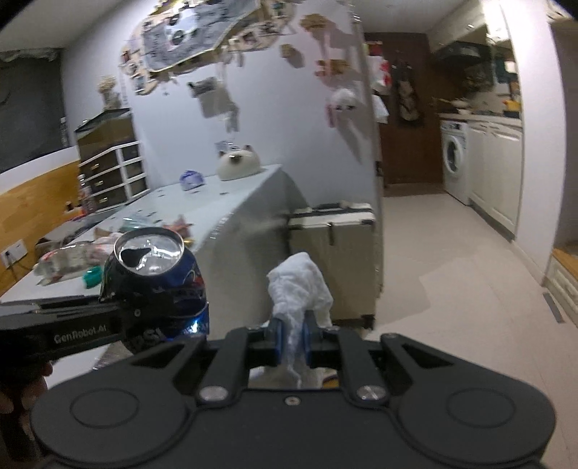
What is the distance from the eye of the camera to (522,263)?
4.346 feet

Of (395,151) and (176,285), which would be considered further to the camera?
(395,151)

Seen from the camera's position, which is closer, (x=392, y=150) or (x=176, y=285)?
(x=176, y=285)

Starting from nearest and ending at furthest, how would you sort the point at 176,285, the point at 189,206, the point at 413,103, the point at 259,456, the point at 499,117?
the point at 259,456, the point at 176,285, the point at 189,206, the point at 499,117, the point at 413,103

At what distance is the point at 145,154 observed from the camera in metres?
1.22

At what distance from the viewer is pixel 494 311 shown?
3.530ft

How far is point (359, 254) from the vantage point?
104.5 centimetres

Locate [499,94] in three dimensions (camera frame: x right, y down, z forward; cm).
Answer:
(200.7, -153.6, 171.4)

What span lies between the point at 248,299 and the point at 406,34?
11.230 feet

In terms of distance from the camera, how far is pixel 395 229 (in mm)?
2115

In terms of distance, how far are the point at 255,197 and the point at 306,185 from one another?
0.46 m

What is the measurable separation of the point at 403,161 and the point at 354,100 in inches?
91.93

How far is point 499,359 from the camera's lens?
0.83 m

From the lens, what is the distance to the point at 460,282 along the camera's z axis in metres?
1.35

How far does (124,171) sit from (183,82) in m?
0.52

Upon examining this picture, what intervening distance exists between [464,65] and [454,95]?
0.44 meters

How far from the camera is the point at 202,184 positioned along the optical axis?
1043 millimetres

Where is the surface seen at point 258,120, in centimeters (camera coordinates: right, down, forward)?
(-16.1, -57.4, 107.9)

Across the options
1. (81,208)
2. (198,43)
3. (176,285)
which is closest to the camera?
(176,285)

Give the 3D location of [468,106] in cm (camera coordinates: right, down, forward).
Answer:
(187.3, -156.2, 214.4)

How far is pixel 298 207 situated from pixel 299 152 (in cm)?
25.1

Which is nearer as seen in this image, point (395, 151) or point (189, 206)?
point (189, 206)

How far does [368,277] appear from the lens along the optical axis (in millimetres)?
1091
